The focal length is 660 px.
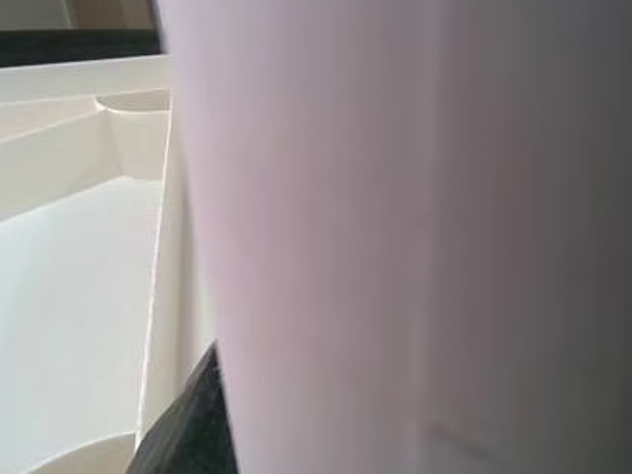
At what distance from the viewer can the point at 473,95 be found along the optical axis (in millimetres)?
47

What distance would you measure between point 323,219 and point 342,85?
0.039ft

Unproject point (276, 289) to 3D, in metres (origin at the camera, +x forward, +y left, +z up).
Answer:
(0.064, 0.004, -0.005)

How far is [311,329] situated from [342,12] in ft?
0.095

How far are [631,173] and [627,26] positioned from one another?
1.0 centimetres

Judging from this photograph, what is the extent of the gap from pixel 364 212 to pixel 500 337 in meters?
0.016

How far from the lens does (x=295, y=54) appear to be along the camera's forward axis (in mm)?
53

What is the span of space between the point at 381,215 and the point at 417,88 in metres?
0.011

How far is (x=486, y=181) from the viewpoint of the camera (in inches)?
1.93

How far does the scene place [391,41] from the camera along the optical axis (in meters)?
0.048

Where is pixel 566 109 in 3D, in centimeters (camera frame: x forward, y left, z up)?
(4.5, -1.8, 0.9)

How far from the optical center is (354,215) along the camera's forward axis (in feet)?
0.180

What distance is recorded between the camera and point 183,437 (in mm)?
72

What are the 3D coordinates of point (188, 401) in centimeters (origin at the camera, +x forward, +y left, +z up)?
(7.7, 1.4, -1.9)

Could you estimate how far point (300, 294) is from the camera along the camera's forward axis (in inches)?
2.43

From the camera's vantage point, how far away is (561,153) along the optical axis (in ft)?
0.152

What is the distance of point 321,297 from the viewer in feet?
0.198

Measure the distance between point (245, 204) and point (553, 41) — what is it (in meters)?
0.030
